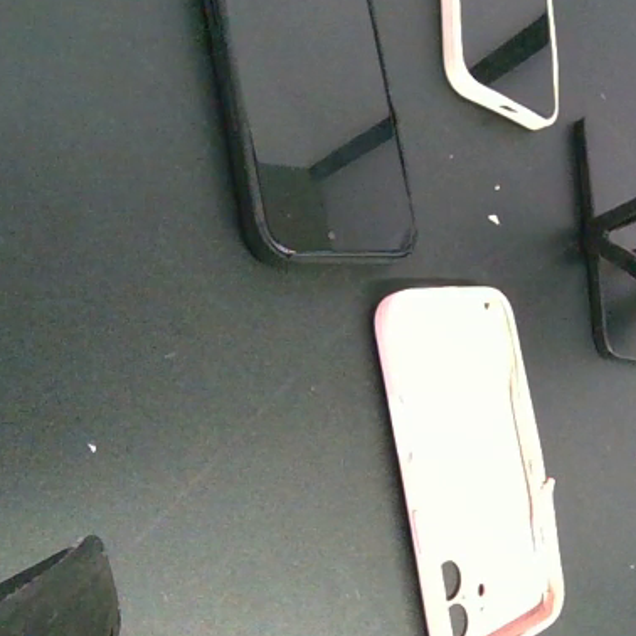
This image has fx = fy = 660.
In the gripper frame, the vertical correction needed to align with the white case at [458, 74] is 6 cm up.
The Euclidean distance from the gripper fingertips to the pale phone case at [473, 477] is 19 cm.
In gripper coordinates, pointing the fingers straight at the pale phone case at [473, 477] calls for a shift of 2 cm right and 10 cm down.
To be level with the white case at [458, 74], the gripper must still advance 27 cm.
